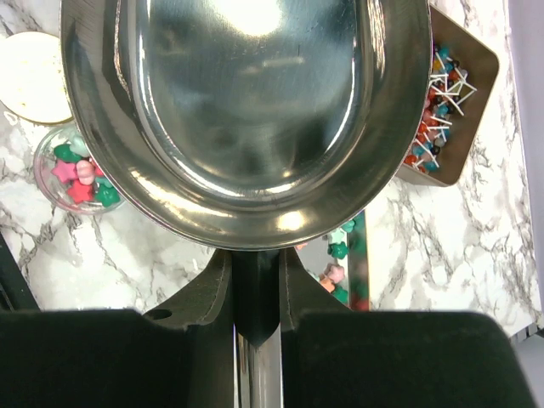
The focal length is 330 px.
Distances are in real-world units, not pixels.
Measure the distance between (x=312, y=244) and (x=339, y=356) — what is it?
15.89 inches

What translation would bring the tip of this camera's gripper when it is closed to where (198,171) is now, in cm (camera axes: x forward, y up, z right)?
(-2.4, 3.3, -2.2)

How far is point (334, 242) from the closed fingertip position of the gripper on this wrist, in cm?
29.1

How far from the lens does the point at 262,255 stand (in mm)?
119

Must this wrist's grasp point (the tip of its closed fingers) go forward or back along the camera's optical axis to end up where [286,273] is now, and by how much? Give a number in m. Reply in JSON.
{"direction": "back", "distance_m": 0.043}

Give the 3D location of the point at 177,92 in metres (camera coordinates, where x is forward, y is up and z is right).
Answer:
(0.123, 0.042, -0.036)

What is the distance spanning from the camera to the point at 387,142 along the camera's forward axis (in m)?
0.12

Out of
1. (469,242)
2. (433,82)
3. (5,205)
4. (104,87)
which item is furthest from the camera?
(469,242)

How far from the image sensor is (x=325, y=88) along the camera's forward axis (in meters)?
0.13

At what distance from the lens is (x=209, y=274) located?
0.10 metres

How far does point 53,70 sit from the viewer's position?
0.31m

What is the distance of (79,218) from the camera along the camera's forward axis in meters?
0.34

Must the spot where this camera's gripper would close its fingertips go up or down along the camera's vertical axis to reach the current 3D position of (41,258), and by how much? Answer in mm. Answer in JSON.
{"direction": "down", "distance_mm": 34}

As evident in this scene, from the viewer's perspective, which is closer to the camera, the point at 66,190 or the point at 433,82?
the point at 66,190

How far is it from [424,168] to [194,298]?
1.481 ft

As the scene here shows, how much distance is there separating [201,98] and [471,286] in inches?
22.31

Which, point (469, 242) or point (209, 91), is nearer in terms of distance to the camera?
point (209, 91)

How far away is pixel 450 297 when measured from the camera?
526 mm

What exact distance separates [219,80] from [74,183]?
262mm

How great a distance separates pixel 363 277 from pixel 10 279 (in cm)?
39.2

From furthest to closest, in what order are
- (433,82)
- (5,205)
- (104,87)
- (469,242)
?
(469,242) > (433,82) > (5,205) > (104,87)

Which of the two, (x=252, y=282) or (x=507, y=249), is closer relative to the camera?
(x=252, y=282)

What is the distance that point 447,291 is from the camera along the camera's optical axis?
1.715ft

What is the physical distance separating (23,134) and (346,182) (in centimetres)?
33.7

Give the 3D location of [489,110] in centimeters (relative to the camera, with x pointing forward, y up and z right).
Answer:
(50.7, 14.7, 33.0)

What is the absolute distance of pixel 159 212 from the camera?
0.363ft

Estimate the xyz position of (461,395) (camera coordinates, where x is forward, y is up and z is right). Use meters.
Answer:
(0.030, -0.017, 0.017)
